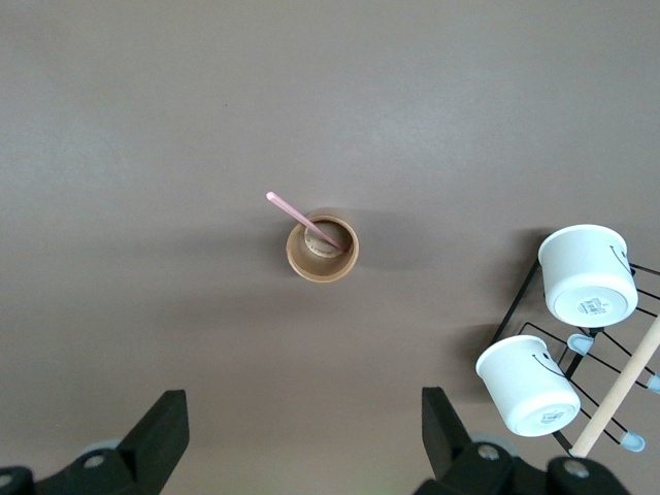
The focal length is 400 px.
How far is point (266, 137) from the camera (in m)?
0.553
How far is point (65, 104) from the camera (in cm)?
55.5
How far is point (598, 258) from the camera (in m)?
0.427
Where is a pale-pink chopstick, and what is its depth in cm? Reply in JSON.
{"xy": [305, 221], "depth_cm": 43.7}
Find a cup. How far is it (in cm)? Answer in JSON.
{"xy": [534, 399], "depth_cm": 43.3}
